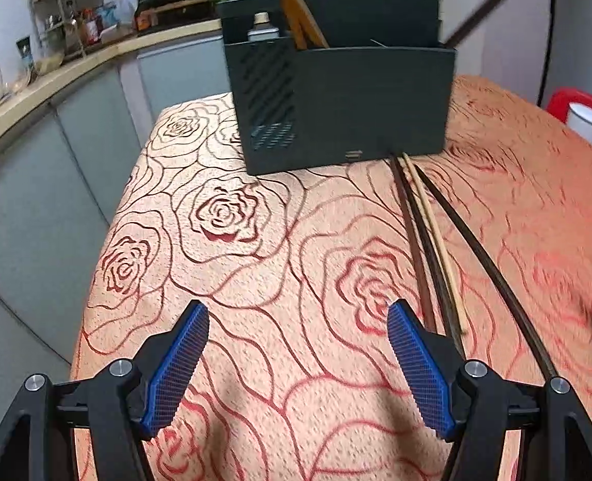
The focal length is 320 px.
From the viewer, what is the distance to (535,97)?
2.766 feet

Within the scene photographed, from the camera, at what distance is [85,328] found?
18.3 centimetres

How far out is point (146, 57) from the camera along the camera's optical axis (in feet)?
2.92

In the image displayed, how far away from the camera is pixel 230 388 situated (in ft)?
0.51

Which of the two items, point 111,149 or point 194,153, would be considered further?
point 111,149

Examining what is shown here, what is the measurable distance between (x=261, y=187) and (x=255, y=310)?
129mm

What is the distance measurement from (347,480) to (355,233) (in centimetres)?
16.6

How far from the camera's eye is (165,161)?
34.2 cm

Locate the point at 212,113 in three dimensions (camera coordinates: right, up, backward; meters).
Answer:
(-0.126, 0.191, -0.441)

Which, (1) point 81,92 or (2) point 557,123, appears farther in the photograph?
(1) point 81,92

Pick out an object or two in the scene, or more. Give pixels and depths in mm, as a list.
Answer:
- dark holder (343,101): 256 mm
- counter (245,245): 233 mm
- single dark chopstick (490,3): 183 mm

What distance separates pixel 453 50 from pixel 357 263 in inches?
8.40

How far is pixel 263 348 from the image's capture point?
17.2cm

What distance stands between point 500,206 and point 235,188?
243mm

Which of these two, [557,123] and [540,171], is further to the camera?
[557,123]

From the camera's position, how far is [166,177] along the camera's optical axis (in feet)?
1.03

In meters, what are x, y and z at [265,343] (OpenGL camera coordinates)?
(-0.017, -0.059, -0.174)

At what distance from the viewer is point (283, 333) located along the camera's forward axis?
178 mm
